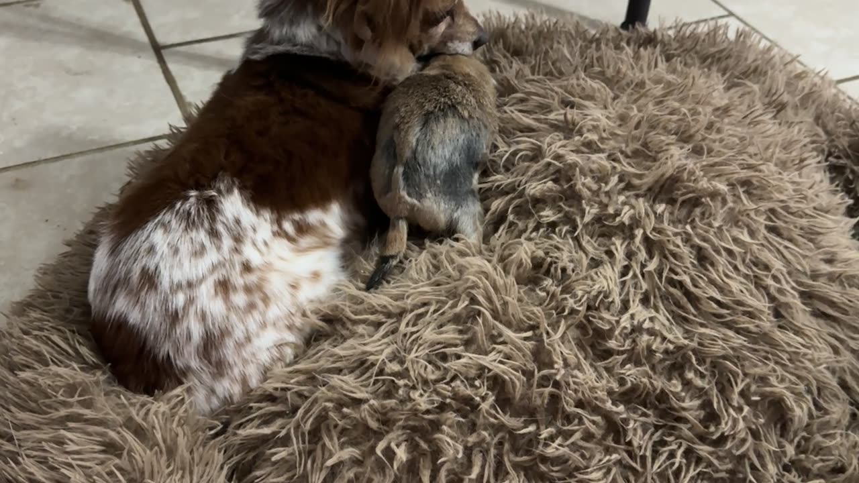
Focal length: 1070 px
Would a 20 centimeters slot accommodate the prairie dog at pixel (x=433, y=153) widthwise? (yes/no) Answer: yes
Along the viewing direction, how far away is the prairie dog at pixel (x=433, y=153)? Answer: 100.9 centimeters
